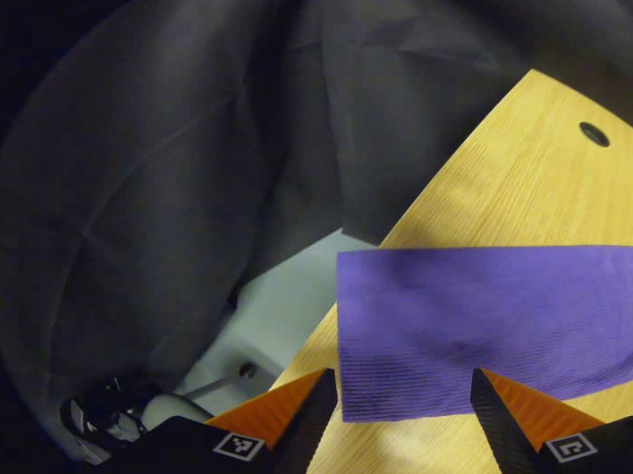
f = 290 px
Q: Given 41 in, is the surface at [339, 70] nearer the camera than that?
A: yes
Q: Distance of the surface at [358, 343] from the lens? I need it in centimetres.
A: 17
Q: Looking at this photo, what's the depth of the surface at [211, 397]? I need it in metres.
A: 0.65
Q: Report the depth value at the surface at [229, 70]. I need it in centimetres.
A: 40
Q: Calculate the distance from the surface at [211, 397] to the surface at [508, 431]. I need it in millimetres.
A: 813
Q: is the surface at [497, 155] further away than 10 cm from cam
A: yes
